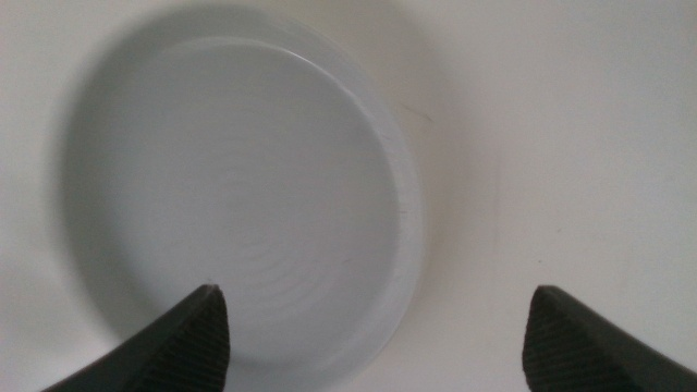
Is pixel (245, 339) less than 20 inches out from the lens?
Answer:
yes
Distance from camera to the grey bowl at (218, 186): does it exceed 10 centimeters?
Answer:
yes
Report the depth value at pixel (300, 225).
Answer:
I'd say 23.0 centimeters.
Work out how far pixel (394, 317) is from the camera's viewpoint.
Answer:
Looks like 22.7 centimeters.
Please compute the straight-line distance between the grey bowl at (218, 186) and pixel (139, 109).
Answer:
Roughly 5.6 centimeters.
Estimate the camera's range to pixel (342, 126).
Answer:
About 22.0 centimeters from the camera.
